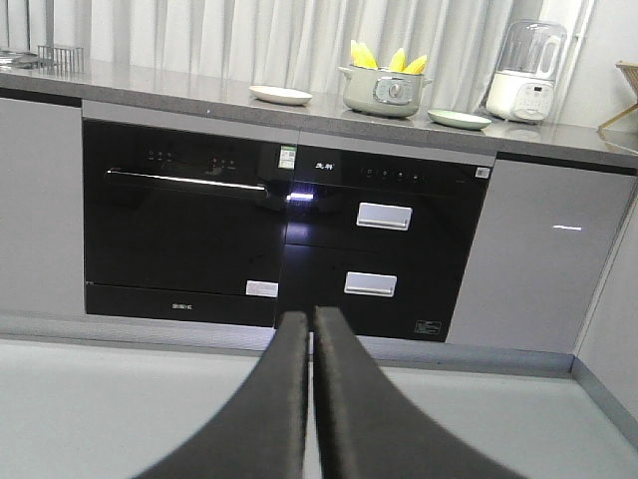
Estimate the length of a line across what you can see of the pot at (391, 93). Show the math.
True size ~ 24.8 cm
Opposite edges: (345, 87), (419, 97)
Size in pixels = sqrt((419 - 345)**2 + (97 - 87)**2) = 75 px
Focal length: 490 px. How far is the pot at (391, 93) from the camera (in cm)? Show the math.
Depth = focal length * true size / size in pixels = 490 * 24.8 / 75 = 162.0 cm
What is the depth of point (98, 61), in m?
1.842
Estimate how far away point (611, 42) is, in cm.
189.5
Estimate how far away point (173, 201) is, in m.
1.430
